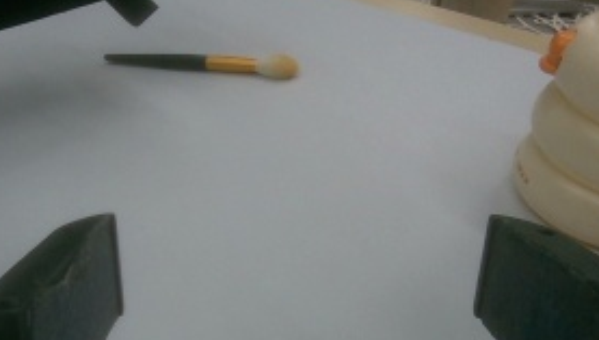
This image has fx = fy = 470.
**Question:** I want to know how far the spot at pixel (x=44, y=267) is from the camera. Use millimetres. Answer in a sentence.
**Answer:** Relative to the camera, the spot at pixel (x=44, y=267) sits at a depth of 71 mm.

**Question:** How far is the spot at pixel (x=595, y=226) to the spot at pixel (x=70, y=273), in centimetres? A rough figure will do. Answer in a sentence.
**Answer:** In the real scene, the spot at pixel (x=595, y=226) and the spot at pixel (x=70, y=273) are separated by 26 cm, point to point.

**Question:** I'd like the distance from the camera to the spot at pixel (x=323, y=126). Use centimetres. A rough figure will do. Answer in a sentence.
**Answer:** The z-distance from the camera to the spot at pixel (x=323, y=126) is 35 cm.

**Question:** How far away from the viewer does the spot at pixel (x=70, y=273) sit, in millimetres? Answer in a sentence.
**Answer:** The z-distance from the camera to the spot at pixel (x=70, y=273) is 72 mm.

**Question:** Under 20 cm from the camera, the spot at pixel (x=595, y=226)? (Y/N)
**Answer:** N

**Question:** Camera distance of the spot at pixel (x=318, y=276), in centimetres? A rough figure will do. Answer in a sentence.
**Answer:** Measured from the camera, the spot at pixel (x=318, y=276) is 24 cm away.

